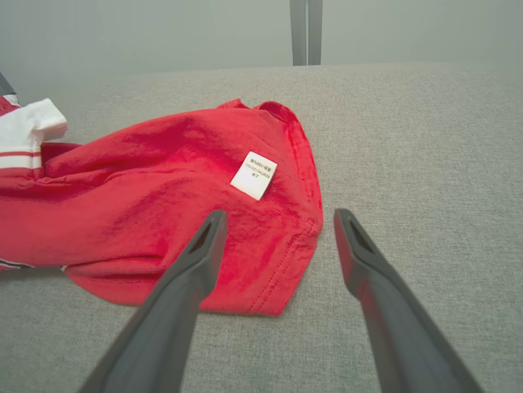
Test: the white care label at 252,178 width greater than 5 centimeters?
Nope.

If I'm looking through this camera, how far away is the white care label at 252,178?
21 centimeters.

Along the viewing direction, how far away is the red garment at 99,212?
20 centimeters.

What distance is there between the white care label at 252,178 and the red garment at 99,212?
12 centimeters.

